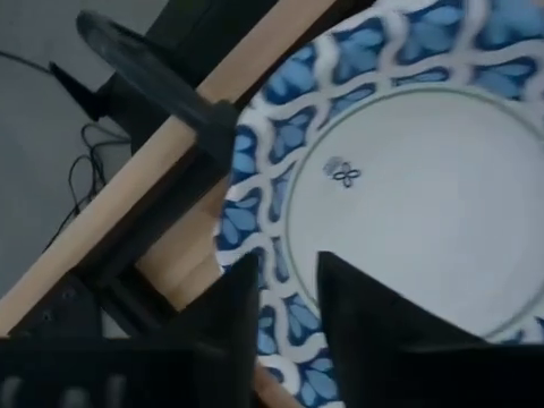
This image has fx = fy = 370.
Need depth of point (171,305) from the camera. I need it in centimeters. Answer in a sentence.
The range from the camera to point (171,305) is 21.0 cm.
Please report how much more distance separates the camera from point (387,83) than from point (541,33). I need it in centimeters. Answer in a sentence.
Depth-wise, point (387,83) exceeds point (541,33) by 3.2 cm.
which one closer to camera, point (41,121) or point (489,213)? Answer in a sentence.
Of point (489,213) and point (41,121), the one nearer the lens is point (489,213).
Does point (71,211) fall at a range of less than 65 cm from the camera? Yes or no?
No.
